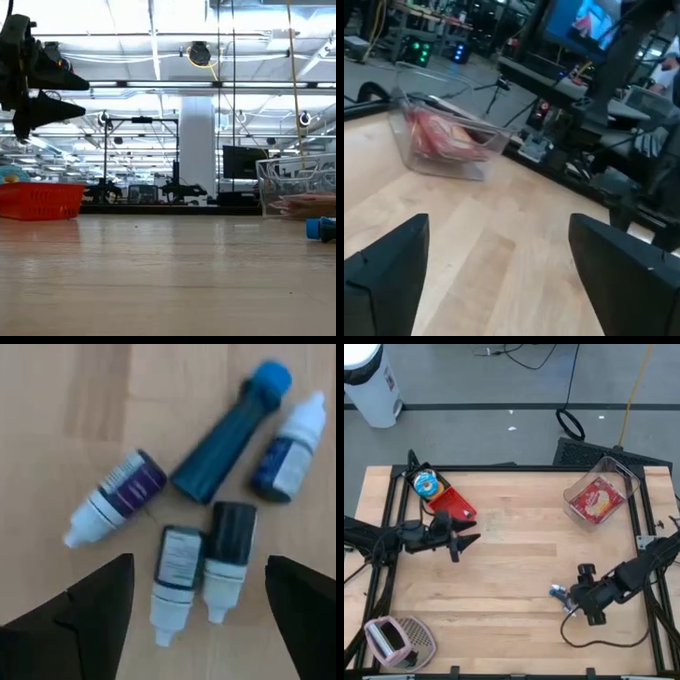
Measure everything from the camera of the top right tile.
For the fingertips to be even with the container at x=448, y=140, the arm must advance 39.6 centimetres.
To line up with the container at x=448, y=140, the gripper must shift left.
